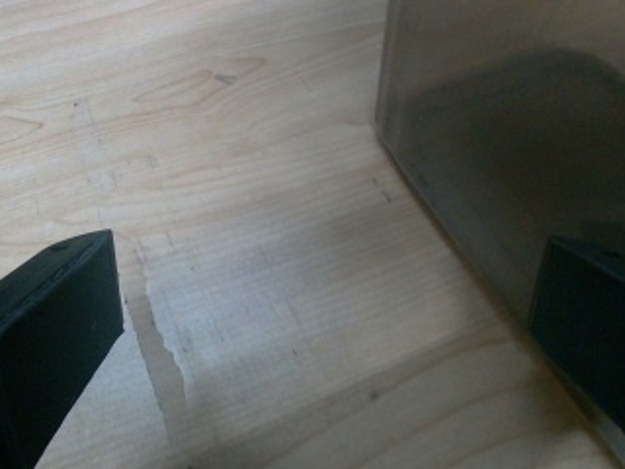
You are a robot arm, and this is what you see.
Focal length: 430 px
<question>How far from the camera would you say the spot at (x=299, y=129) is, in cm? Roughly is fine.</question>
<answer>17 cm.</answer>
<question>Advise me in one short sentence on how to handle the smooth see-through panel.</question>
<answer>Grip it gently by its edges to avoid scratching or smudging its surface.</answer>
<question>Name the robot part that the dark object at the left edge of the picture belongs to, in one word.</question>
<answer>Gripper</answer>
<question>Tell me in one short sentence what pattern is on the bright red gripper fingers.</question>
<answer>The gripper fingers are not bright red but dark, nearly black, and have no obvious pattern.</answer>
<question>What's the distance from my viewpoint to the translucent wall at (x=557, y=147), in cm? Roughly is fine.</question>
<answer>9 cm.</answer>
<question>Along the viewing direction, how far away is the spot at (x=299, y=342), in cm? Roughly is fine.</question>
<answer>13 cm.</answer>
